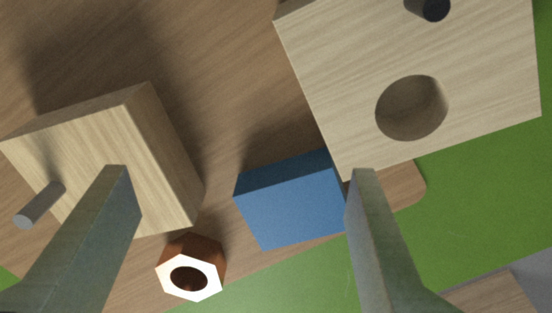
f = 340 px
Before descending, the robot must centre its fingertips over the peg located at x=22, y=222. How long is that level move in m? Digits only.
0.109
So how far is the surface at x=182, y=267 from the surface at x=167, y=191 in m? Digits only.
0.089
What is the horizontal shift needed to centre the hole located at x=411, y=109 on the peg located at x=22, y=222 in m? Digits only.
0.170
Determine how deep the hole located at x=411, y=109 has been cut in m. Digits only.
0.022
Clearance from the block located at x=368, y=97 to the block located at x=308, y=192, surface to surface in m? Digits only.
0.004
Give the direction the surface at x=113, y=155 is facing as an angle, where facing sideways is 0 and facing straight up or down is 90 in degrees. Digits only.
90
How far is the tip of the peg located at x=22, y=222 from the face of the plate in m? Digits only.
0.026
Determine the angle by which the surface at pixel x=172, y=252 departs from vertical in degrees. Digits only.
0
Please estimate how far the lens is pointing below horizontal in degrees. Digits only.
59
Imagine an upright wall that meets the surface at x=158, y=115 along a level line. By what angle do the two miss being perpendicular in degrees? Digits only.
90
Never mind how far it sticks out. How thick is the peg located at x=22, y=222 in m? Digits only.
0.009
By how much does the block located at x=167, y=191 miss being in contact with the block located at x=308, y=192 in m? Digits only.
0.023
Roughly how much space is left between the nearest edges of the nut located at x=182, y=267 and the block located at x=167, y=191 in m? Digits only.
0.026
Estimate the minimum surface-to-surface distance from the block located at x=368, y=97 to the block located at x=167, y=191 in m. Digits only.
0.073
